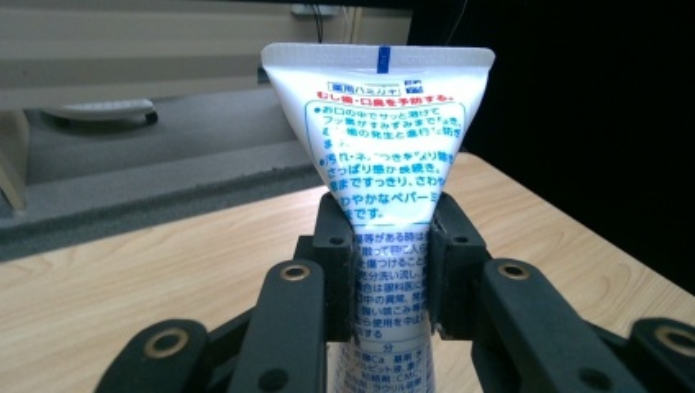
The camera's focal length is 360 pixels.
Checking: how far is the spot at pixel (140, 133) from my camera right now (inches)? 59.8 inches
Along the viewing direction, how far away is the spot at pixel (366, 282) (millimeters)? 87 millimeters
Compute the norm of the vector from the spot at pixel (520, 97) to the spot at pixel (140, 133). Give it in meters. 1.476 meters
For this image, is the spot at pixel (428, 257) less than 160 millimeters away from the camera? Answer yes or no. Yes
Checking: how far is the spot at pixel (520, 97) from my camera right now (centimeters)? 101.8 centimeters
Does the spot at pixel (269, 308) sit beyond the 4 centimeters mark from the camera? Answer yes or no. Yes
